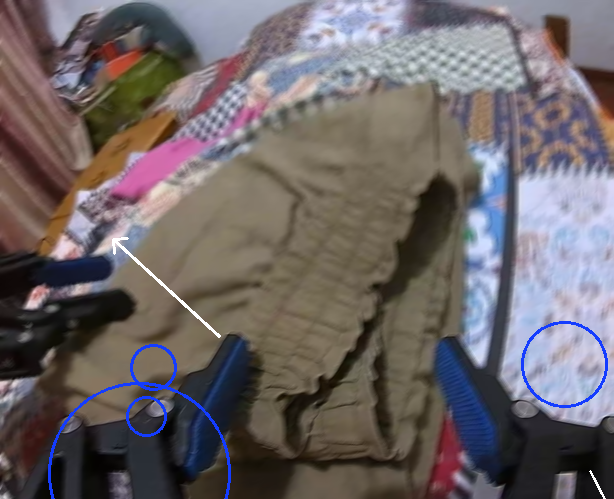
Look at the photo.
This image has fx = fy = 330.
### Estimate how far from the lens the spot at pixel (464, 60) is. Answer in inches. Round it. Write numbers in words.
fourteen inches

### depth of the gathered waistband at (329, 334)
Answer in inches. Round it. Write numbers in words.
five inches

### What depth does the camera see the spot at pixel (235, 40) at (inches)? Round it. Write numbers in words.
fifty-six inches

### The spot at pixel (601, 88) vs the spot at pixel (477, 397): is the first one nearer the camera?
nope

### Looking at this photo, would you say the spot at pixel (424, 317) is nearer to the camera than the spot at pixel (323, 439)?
nope

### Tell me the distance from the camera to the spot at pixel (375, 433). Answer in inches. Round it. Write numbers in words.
four inches

